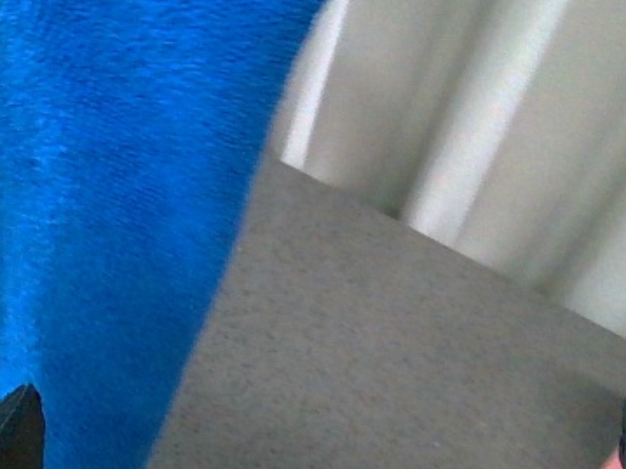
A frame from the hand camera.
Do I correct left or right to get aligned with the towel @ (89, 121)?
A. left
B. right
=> A
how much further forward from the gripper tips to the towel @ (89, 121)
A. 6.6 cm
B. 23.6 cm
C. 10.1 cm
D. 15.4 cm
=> A
